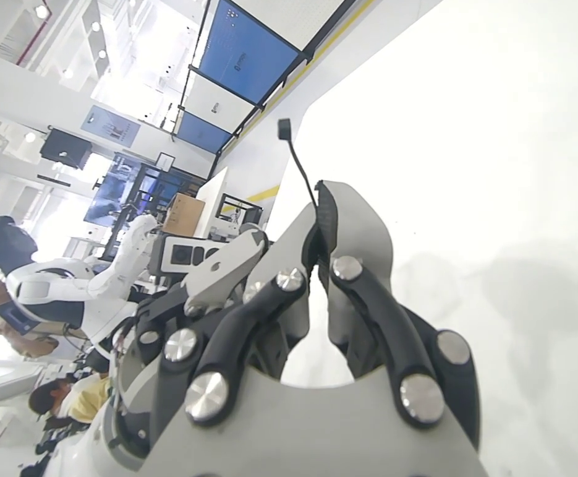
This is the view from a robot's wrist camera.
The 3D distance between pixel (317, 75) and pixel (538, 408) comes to 2.77 m.
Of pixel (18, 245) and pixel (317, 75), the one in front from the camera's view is pixel (18, 245).
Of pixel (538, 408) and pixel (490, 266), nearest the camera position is pixel (538, 408).
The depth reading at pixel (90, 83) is 4.56 m.
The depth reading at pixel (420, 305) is 0.22 m.
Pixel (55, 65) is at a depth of 4.28 m.
